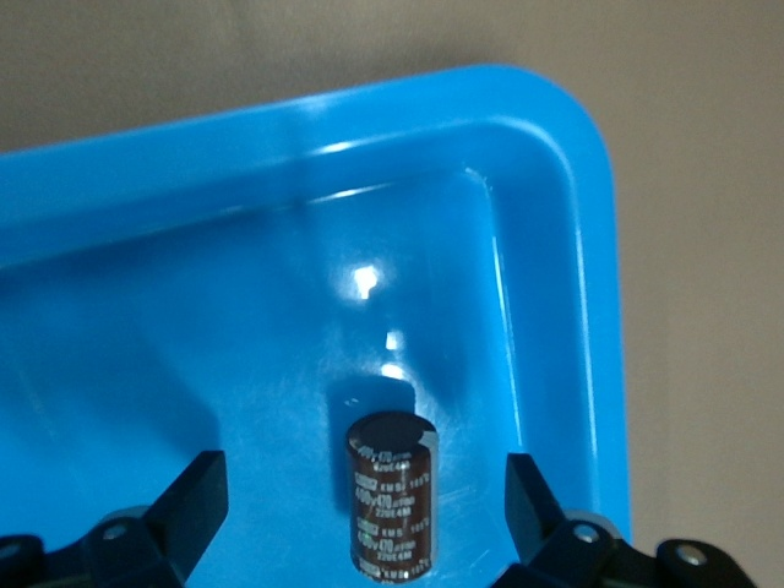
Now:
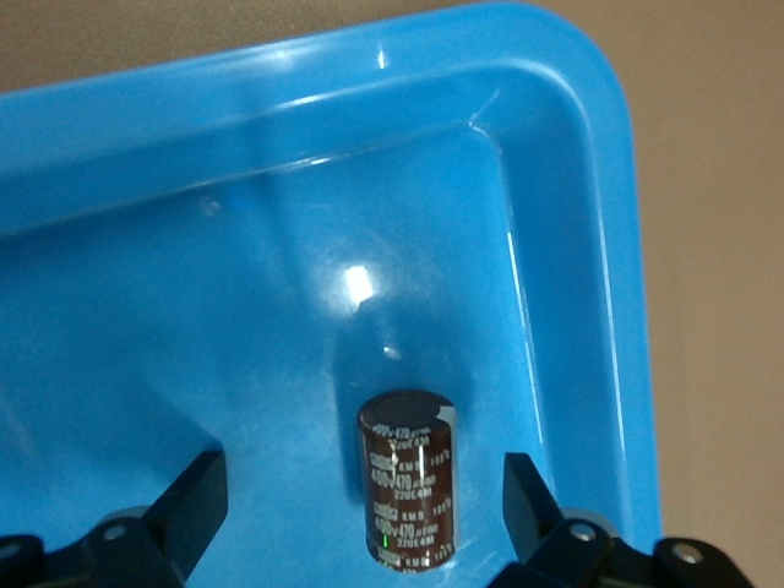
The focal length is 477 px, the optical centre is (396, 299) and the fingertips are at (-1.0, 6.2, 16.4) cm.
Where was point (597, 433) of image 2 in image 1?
[571, 438]
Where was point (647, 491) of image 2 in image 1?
[616, 491]
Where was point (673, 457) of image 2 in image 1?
[651, 460]
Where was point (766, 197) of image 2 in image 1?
[752, 227]
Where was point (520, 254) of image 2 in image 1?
[505, 280]
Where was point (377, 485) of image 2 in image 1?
[360, 502]
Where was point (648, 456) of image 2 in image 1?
[619, 458]
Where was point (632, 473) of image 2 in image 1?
[603, 474]
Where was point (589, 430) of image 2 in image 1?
[564, 436]
